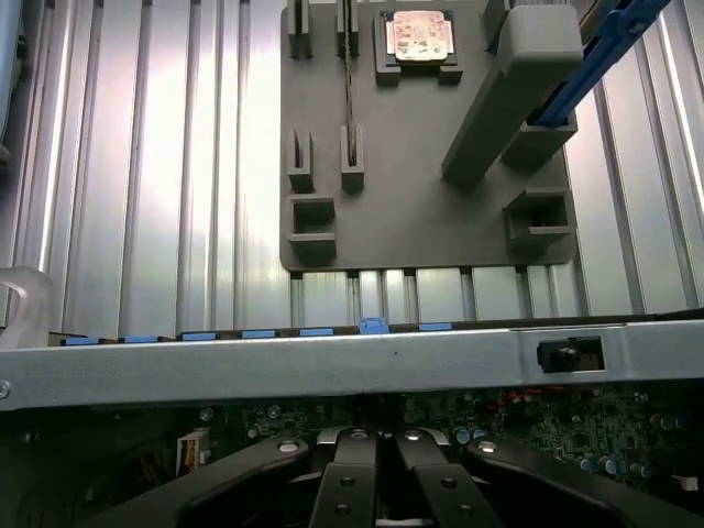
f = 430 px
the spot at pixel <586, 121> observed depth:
13.3 in
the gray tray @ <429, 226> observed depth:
12.3 in
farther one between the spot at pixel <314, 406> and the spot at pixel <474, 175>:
The spot at pixel <474, 175>
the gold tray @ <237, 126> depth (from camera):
No gold tray in view
